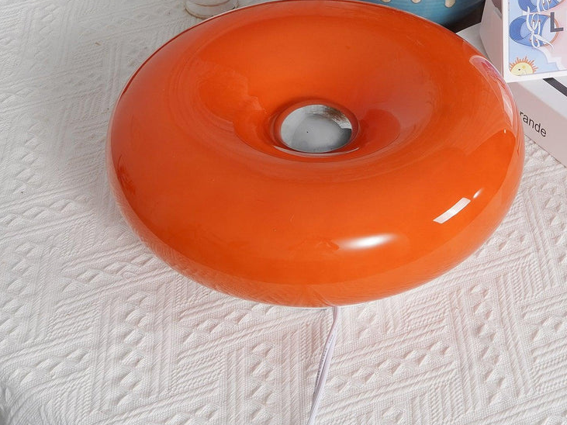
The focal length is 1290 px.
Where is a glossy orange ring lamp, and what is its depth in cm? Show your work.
Position in the image: (316, 150)
Endpoints: (108, 153), (520, 146)
Size in the image = √((520 - 108)² + (153 - 146)²) = 412 px
Actual size ≈ 28.4 cm
Depth = focal length × actual size / size in the image = 1290 × 28.4 / 412 = 88.9 cm
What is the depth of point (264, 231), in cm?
84.1
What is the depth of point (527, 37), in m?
1.019
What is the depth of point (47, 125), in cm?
103.2
